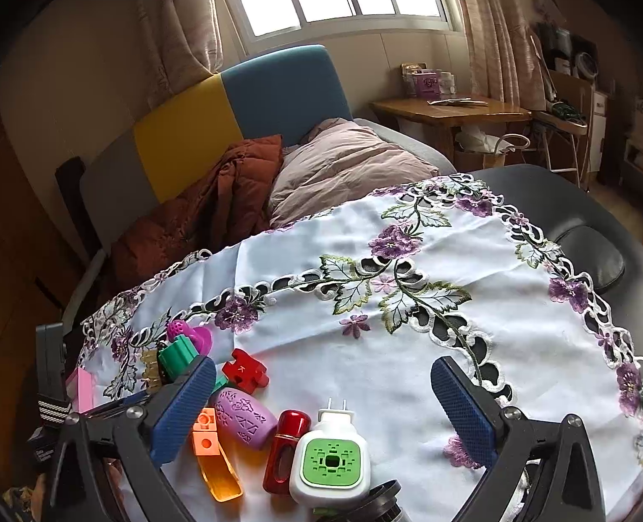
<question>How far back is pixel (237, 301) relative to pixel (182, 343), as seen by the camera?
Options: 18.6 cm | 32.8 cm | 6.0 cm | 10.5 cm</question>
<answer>10.5 cm</answer>
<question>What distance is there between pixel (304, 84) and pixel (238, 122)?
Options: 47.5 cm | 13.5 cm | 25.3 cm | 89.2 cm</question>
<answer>25.3 cm</answer>
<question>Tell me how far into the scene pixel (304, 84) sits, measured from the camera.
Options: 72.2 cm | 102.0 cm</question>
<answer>72.2 cm</answer>
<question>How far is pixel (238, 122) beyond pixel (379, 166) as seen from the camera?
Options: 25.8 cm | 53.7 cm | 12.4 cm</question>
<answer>25.8 cm</answer>
